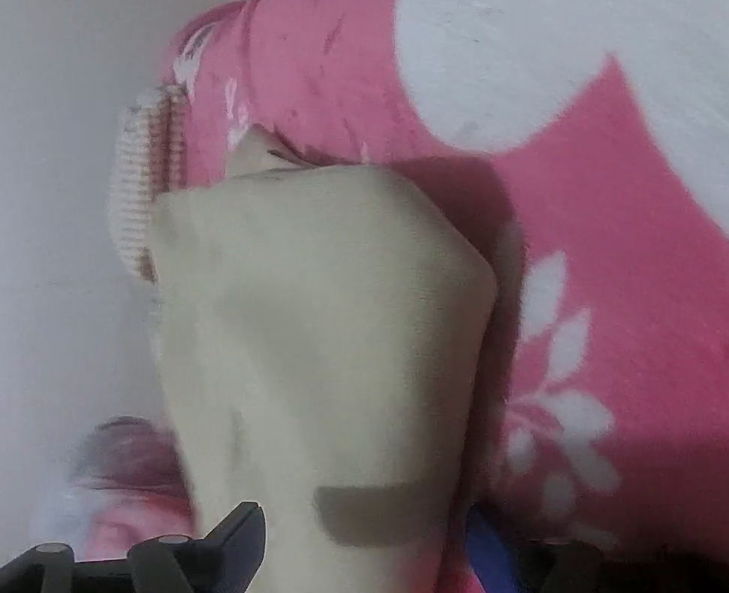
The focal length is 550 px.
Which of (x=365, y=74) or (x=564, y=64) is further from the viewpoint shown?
(x=365, y=74)

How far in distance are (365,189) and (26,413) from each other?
5.829 ft

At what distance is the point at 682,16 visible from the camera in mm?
68

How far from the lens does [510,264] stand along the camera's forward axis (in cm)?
11.1

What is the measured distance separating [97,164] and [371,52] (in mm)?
1447

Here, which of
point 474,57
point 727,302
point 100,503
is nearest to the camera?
point 727,302

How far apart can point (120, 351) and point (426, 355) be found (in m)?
1.650

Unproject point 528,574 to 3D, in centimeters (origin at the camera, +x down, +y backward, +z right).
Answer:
(4.5, -8.1, 2.7)

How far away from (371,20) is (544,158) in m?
0.090

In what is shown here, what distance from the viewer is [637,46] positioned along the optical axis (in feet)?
0.251

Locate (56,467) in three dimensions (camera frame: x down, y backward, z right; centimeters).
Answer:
(24.7, -74.3, -47.7)

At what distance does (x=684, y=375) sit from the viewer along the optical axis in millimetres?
75

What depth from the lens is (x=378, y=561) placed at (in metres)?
0.123

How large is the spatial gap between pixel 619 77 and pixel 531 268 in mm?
41

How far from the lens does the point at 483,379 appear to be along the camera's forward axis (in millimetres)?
115

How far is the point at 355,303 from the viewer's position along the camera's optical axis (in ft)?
0.411

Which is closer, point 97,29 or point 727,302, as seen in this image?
point 727,302

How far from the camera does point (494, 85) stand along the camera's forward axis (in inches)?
4.32

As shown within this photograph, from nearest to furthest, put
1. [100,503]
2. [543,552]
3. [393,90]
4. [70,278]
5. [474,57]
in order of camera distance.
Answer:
[543,552] < [474,57] < [393,90] < [100,503] < [70,278]

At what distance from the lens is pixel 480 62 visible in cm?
11.3

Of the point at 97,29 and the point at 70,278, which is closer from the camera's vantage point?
the point at 97,29

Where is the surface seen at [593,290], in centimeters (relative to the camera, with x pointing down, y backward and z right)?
(-0.2, -9.1, 3.9)

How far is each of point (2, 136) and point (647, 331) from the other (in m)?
1.594
